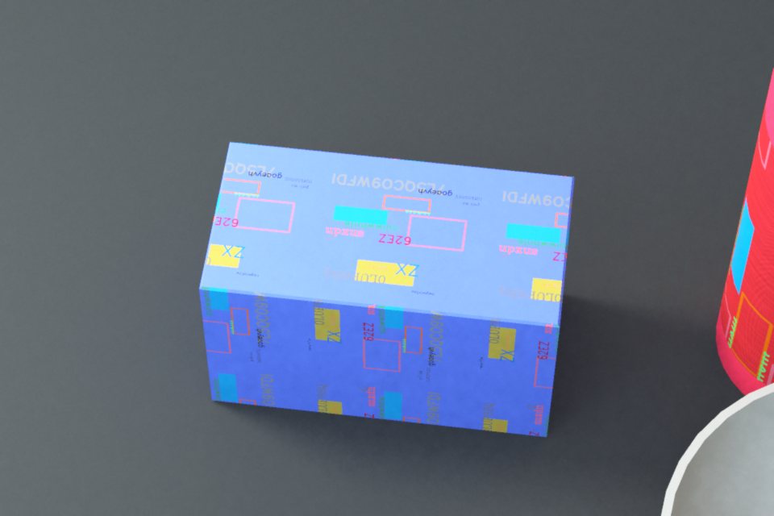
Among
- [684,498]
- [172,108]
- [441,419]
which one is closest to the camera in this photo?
[684,498]

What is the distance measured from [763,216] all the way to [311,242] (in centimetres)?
15.1

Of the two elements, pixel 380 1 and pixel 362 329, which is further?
pixel 380 1

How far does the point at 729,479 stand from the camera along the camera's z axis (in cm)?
78.1

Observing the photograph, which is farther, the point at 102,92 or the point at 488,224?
the point at 102,92

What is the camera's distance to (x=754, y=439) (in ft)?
2.57

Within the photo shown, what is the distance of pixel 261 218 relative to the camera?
30.64 inches

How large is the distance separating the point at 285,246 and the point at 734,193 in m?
0.20

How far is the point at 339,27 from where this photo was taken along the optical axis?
3.027ft

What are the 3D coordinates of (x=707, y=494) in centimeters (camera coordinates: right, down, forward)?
(10.9, 8.0, 77.4)

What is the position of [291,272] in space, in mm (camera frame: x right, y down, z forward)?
(-32, 5, 765)

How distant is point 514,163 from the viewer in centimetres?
88.4

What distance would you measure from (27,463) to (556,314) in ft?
0.65

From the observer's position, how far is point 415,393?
800 mm

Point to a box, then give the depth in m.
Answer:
(386,288), 0.762 m

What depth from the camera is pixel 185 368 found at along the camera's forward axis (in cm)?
83.0

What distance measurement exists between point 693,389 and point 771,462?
4.9 cm

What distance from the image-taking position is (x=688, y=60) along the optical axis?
0.91 meters
